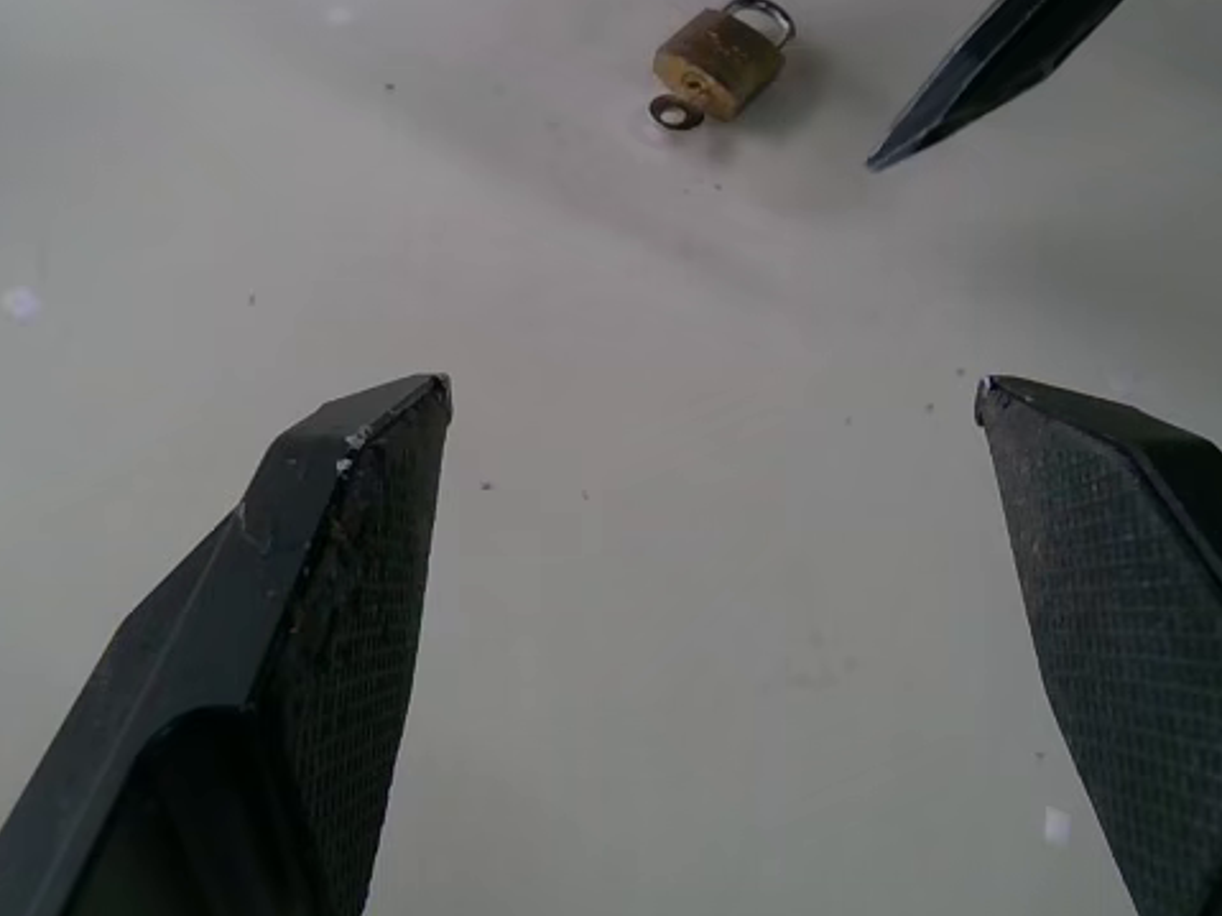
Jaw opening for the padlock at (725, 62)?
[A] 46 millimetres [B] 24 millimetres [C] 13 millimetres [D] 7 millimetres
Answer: B
